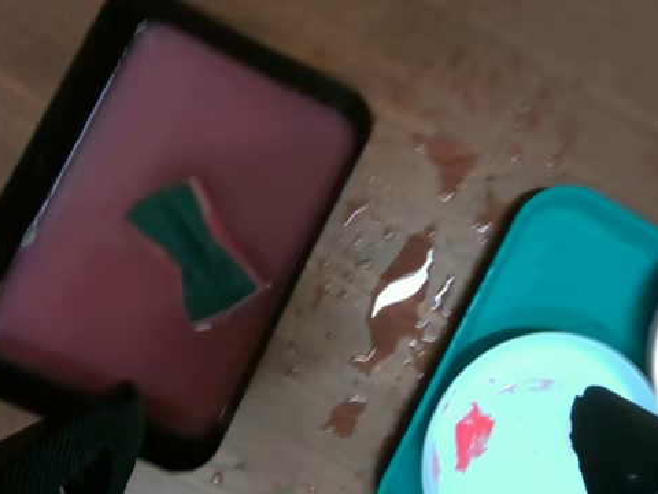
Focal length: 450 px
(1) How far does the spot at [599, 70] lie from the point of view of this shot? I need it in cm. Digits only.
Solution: 33.9
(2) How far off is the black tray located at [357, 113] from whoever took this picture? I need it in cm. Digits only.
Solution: 30.8
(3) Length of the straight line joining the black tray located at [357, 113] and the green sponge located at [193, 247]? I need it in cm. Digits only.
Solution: 14.2
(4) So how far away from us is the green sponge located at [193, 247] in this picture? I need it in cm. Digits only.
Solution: 29.5
